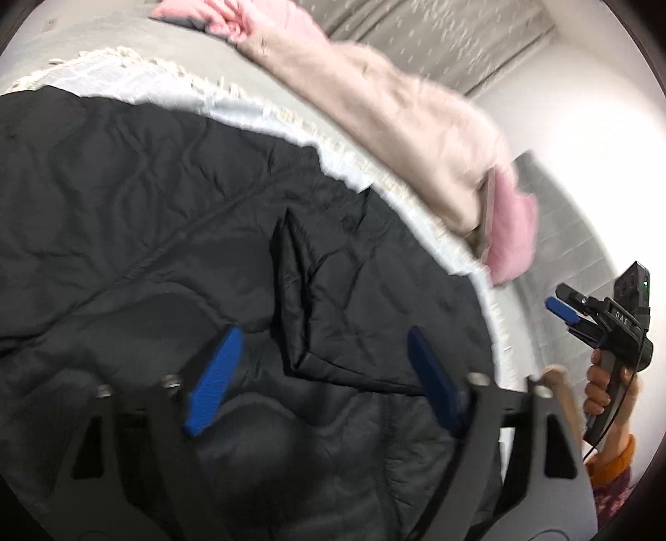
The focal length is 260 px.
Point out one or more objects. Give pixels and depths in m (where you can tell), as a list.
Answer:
- cream fringe (289, 116)
- black quilted jacket (166, 200): 0.146 m
- orange cuff (616, 457)

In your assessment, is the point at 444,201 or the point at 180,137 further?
the point at 444,201

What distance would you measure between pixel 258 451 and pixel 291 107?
578 mm

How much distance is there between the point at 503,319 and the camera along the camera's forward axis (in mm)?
698

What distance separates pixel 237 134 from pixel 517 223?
0.94m

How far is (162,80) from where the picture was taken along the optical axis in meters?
0.23

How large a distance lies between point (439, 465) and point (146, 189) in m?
0.34

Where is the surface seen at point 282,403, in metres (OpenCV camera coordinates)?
(-0.024, 0.078, 0.132)

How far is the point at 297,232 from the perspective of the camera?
0.640ft

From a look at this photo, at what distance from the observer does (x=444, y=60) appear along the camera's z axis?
163.4cm

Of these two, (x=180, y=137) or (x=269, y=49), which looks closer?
(x=180, y=137)

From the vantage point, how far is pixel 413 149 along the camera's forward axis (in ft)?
1.98

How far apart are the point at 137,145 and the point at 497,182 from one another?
3.064 feet

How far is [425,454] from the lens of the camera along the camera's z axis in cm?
18.2

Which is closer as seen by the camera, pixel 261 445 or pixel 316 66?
pixel 261 445

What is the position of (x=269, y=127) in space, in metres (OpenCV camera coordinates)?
(-0.080, -0.208, 0.339)

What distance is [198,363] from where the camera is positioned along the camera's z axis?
0.08m

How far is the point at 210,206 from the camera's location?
175 mm
